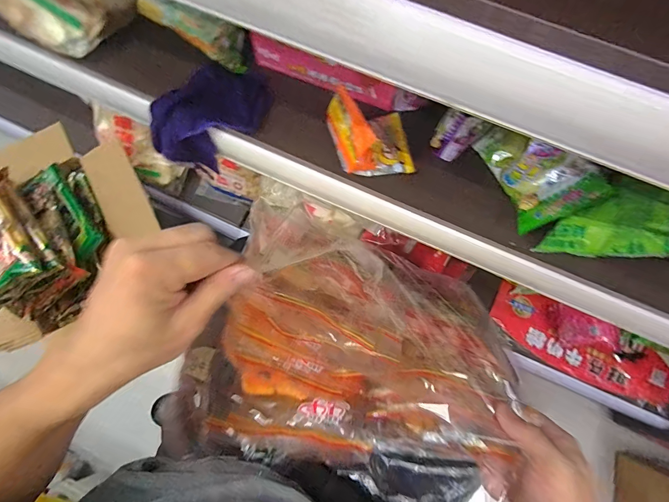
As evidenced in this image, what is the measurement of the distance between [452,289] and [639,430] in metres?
0.597

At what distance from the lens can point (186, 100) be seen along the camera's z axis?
432 mm

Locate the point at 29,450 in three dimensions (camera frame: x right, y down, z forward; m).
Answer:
(-0.211, 0.138, 0.240)

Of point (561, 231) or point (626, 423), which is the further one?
point (626, 423)

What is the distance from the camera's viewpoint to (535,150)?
1.332ft

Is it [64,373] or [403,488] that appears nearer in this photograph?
[64,373]

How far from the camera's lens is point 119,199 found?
2.211 feet

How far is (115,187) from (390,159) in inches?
21.33

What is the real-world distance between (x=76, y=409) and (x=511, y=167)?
46.9 centimetres

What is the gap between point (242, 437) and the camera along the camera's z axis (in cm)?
34.9

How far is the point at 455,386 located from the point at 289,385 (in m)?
0.160

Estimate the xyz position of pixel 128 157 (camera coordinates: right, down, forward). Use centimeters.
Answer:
(-39.1, -17.7, 66.8)

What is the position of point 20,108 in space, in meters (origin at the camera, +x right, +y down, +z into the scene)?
(-0.905, -0.410, 1.012)

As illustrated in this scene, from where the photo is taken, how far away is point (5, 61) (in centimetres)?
88.0

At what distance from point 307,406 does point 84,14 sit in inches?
21.56

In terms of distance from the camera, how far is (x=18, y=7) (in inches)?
17.01

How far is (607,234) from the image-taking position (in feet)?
1.172

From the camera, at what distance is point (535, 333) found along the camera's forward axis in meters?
0.704

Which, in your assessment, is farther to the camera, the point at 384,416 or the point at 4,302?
the point at 4,302

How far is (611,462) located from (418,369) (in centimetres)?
79.5

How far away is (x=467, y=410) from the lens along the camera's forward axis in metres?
0.323

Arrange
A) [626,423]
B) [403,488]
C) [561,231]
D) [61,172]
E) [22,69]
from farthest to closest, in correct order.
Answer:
[22,69] → [626,423] → [61,172] → [561,231] → [403,488]

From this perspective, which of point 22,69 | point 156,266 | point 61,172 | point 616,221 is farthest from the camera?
point 22,69
